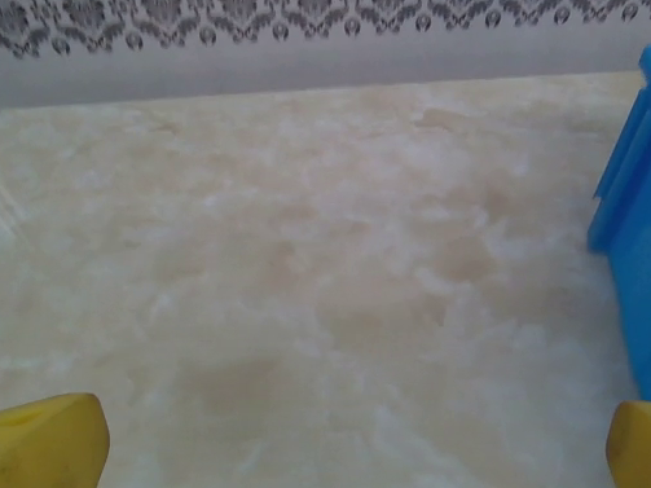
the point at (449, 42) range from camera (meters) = 0.43
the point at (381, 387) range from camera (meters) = 0.25
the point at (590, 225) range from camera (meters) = 0.30
